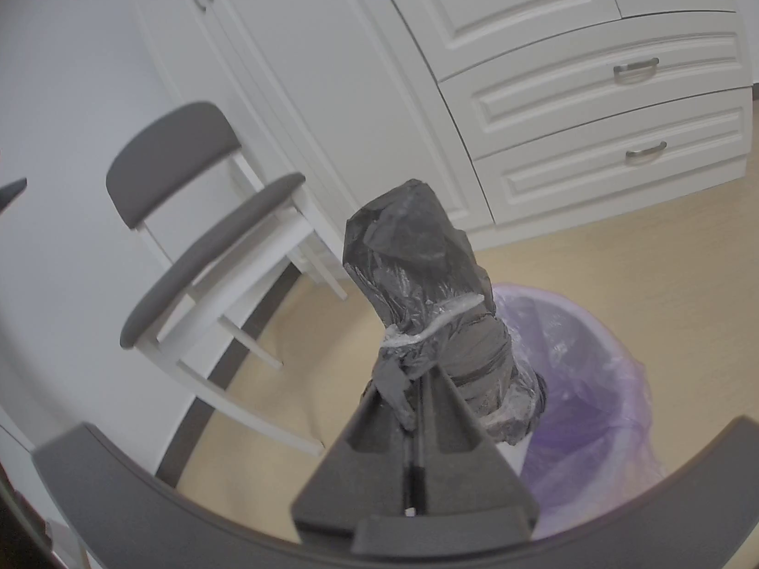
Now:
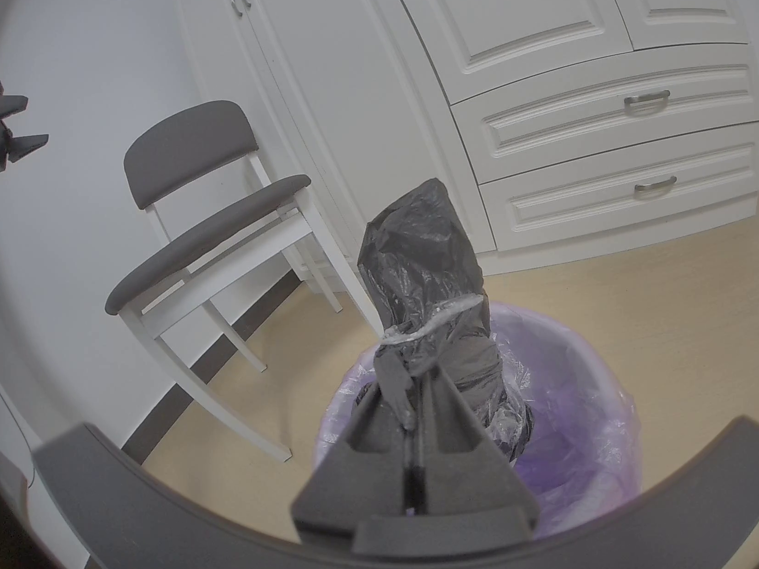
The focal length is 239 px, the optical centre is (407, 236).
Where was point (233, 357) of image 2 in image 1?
[247, 358]
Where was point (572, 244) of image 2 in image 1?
[567, 212]
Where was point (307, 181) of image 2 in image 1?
[302, 179]
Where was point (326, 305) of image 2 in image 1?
[331, 294]
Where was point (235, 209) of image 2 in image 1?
[233, 220]
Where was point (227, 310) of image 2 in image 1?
[237, 316]
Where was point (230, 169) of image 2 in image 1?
[215, 172]
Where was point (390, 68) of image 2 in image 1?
[371, 49]
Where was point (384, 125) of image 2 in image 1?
[370, 108]
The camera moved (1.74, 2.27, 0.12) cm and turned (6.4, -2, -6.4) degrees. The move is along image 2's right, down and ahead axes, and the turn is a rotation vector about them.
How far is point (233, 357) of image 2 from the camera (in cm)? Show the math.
Match in image 1: (247, 358)
Lens distortion: too large to triangulate
Estimated depth ≈ 79.8 cm
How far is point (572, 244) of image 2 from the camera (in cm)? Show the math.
Match in image 1: (567, 212)
Lens distortion: too large to triangulate
Estimated depth ≈ 51.1 cm
